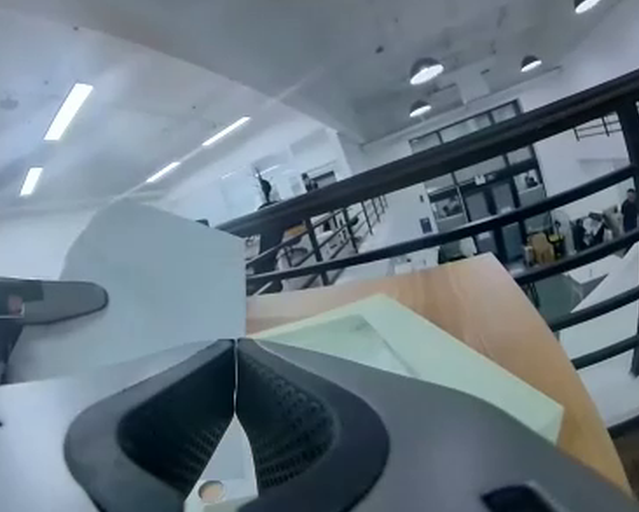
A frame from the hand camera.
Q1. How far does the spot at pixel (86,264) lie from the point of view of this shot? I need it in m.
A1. 0.197

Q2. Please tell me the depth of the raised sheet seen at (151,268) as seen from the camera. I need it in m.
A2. 0.242

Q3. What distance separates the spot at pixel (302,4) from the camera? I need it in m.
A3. 2.147

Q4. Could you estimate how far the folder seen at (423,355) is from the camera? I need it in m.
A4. 0.273

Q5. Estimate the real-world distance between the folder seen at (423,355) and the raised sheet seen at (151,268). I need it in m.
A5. 0.294

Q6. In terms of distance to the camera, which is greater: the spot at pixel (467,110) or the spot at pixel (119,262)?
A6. spot at pixel (467,110)

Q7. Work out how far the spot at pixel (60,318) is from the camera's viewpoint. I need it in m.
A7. 0.152

